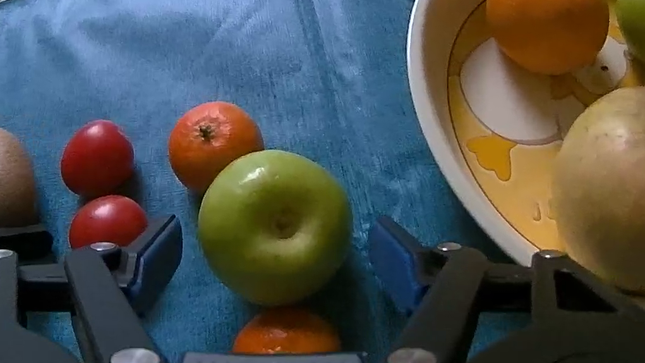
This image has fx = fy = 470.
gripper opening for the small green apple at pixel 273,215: 4.3 centimeters
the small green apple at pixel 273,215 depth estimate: 12.6 centimeters
